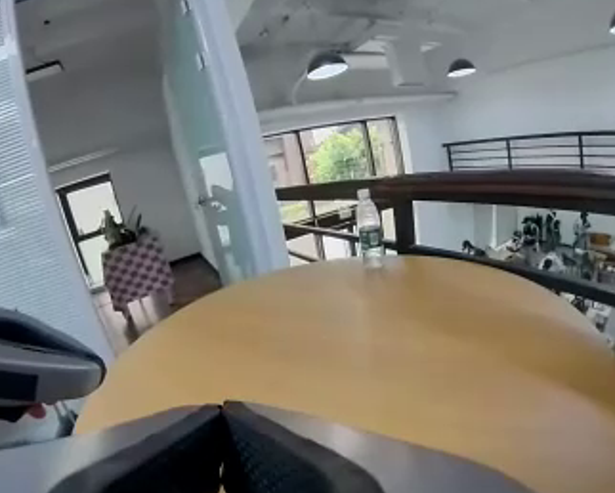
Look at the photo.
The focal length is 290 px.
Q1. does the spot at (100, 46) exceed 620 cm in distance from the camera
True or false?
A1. false

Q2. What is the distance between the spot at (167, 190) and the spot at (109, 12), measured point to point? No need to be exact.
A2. 251 cm

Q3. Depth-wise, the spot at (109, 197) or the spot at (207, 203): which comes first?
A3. the spot at (207, 203)

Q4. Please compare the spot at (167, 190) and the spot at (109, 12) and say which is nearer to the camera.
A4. the spot at (109, 12)

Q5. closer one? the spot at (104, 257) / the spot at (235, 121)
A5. the spot at (235, 121)

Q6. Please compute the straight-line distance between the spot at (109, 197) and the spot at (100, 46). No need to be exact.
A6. 210 cm

